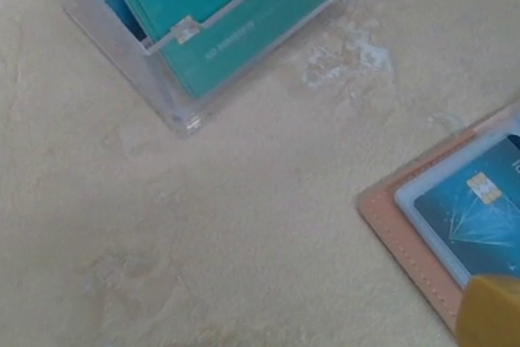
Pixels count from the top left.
<question>If this photo were flipped top-to-bottom, on which side would the holder at (407, 209) appear, right or left?</question>
<answer>right</answer>
<question>If a grasp were aimed at the exact centre of this view, on which side of the holder at (407, 209) would the gripper close, right or left?</question>
<answer>left</answer>
